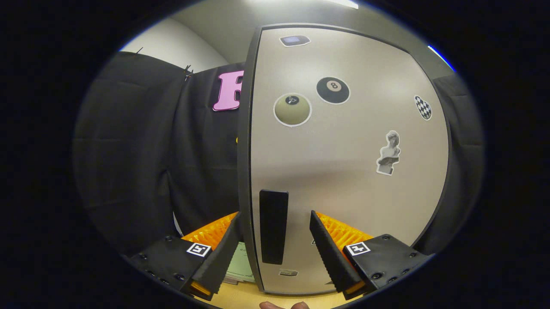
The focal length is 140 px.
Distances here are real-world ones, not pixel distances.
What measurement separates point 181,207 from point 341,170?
109.3 centimetres

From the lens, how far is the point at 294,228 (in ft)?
0.54

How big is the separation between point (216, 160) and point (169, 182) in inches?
16.93

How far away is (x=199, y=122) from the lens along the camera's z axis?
82.6 centimetres

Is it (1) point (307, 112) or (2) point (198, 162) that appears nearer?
(1) point (307, 112)

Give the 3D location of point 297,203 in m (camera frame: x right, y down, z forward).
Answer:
(0.028, 0.066, 0.164)

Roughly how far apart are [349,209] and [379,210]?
2.18 inches

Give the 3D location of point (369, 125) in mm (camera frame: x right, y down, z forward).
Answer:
(122, -48, 144)

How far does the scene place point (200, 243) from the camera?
7.4cm

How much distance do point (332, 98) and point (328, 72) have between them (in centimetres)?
5.0

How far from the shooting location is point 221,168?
2.752 ft

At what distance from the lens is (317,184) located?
160mm

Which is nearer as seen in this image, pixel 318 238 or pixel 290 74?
pixel 318 238

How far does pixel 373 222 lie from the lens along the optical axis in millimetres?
147

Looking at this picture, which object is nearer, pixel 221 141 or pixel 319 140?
pixel 319 140

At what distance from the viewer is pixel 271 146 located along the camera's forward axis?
6.55 inches

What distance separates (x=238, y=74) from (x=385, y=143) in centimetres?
103.0

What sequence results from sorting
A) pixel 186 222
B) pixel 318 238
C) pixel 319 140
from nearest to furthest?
pixel 318 238
pixel 319 140
pixel 186 222

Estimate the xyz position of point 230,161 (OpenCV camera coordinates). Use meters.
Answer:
(-0.286, 0.024, 0.836)

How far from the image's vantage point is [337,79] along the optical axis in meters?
0.15

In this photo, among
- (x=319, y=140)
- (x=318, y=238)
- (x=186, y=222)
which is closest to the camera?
(x=318, y=238)

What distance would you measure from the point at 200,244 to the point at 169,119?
1056mm

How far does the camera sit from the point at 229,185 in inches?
33.22
